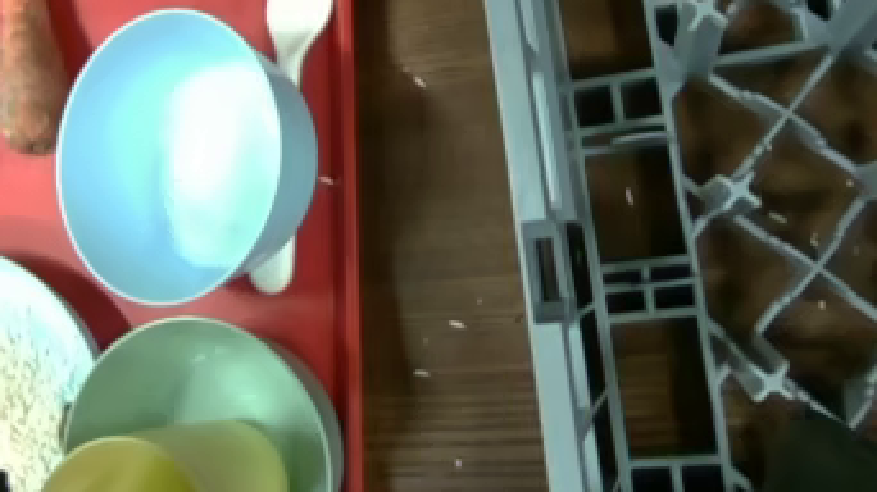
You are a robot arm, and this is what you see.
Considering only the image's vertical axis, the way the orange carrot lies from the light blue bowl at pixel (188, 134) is up.
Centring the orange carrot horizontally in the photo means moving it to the right.
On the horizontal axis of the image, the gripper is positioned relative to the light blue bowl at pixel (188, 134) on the right.
